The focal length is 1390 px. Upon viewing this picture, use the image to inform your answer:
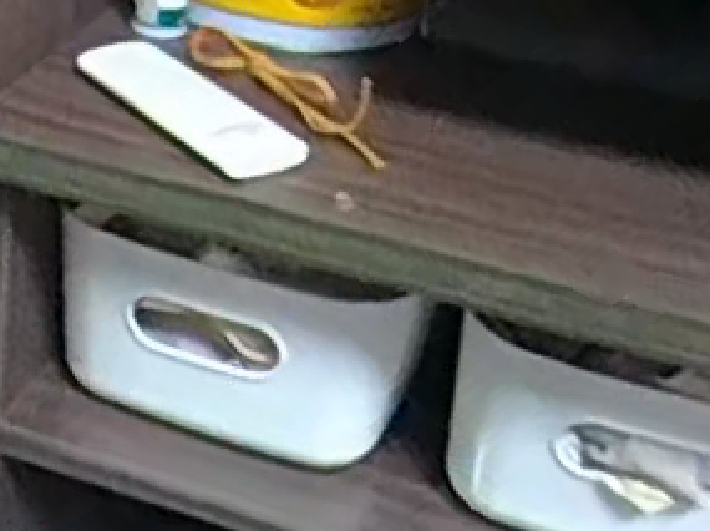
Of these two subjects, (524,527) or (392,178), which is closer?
(392,178)

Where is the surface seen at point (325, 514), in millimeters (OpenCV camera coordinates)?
(-17, 131, 758)

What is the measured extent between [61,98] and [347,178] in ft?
0.50

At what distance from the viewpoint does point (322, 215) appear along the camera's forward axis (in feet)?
2.08

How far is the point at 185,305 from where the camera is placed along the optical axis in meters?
0.72

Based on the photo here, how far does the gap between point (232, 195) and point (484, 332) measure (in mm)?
151

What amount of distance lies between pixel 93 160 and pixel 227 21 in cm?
18.2

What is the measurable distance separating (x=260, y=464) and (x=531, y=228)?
0.719ft

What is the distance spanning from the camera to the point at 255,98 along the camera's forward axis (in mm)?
724

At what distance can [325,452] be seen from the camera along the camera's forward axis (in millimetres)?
758

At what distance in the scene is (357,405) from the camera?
2.418 ft

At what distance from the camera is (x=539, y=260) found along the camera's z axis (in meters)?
0.63

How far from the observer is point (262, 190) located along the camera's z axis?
63.6cm

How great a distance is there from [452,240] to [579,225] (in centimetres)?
6.2

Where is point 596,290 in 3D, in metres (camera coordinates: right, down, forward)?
(0.103, 0.010, 0.619)

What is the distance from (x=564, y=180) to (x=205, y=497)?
258 millimetres

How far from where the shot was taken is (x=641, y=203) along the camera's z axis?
2.216 feet

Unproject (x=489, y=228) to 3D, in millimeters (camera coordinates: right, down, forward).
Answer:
(60, -18, 644)

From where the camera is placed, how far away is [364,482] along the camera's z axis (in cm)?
77.1
